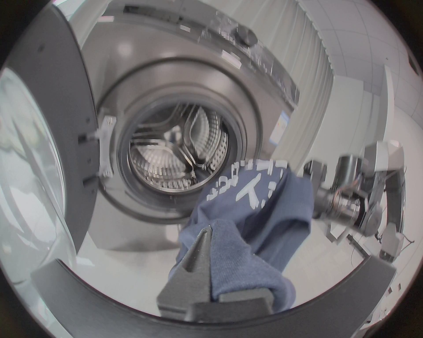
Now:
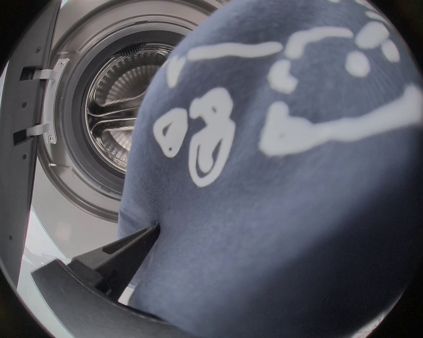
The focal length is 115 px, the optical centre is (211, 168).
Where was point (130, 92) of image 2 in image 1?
[153, 119]
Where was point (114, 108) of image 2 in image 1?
[141, 131]
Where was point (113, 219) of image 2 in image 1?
[150, 223]
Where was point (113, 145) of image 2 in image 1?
[140, 159]
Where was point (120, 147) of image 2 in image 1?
[146, 162]
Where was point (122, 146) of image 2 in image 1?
[148, 161]
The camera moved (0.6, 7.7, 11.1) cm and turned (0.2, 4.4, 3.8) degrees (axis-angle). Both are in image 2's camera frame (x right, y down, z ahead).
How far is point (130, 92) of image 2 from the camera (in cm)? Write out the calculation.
In image 1: (153, 119)
Lens distortion: too large to triangulate
Depth by eye ≈ 30.7 cm
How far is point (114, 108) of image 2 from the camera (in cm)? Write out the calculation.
In image 1: (141, 131)
Lens distortion: too large to triangulate
Depth by eye ≈ 30.2 cm
